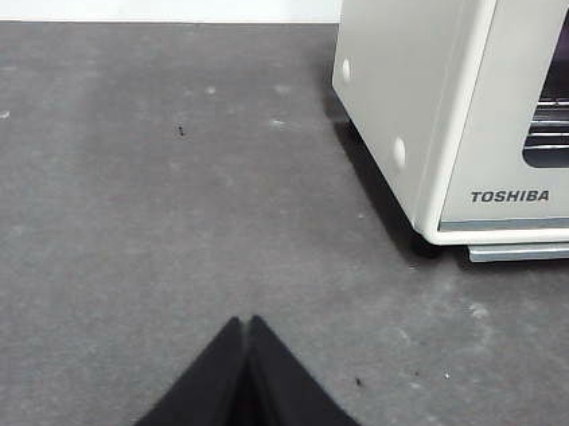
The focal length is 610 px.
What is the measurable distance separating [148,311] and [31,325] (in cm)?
5.6

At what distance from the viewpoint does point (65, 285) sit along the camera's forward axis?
318mm

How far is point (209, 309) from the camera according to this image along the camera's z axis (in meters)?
0.312

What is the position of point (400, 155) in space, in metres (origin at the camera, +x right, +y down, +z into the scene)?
(0.065, -0.033, 0.349)

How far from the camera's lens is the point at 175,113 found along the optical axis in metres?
0.504

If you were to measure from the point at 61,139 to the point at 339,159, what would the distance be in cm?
21.1

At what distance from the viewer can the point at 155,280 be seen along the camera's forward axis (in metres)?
0.327

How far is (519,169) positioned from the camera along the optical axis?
0.312 metres

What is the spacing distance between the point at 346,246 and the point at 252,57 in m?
0.326

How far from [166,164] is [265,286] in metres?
0.146

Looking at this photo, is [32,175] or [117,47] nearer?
[32,175]

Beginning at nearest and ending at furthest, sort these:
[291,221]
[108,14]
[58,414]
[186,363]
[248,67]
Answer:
[58,414]
[186,363]
[291,221]
[248,67]
[108,14]

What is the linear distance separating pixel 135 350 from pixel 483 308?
0.590ft

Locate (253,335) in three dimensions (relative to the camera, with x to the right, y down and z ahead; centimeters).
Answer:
(-0.6, 2.2, 11.0)

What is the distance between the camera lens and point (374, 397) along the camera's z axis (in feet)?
0.904

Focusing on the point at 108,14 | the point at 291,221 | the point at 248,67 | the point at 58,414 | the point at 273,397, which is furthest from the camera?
the point at 108,14

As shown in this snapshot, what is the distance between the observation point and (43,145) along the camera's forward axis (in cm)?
44.2

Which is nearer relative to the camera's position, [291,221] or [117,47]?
[291,221]

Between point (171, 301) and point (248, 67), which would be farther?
point (248, 67)

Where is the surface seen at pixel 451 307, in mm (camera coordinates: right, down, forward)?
(87, 49, 328)

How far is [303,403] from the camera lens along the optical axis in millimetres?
86

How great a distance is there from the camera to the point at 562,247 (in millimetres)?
345

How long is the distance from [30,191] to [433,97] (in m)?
0.258
